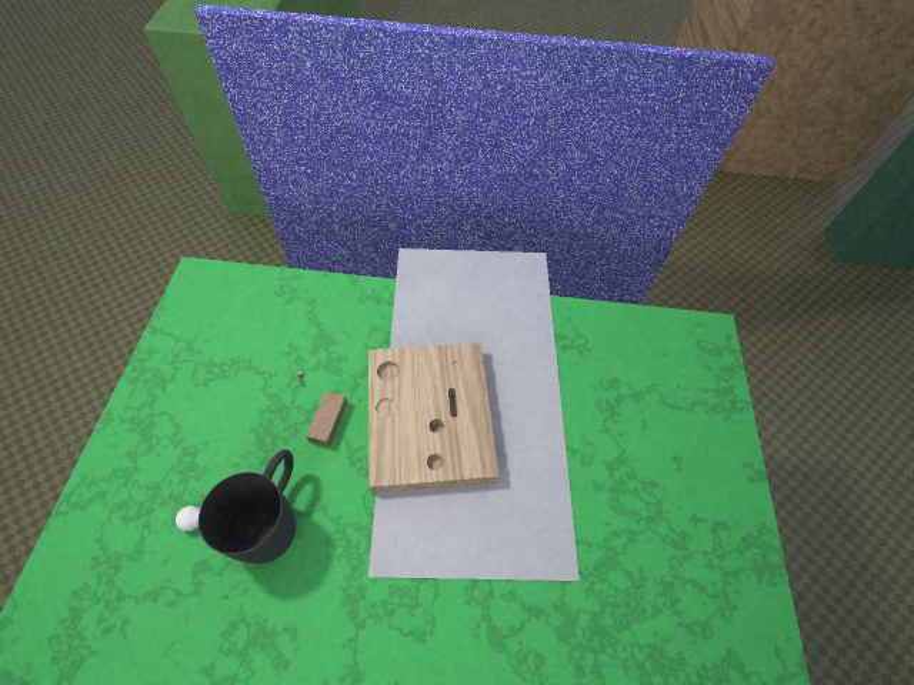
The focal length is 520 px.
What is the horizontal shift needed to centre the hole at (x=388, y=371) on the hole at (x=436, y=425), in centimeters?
9.7
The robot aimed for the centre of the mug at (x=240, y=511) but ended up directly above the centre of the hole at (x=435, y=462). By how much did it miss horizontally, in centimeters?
20.1
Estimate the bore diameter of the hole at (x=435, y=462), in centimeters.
2.0
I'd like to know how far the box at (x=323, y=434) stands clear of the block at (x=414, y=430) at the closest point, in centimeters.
2.9
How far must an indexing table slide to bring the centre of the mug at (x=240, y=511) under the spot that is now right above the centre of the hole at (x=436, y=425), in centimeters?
22.2
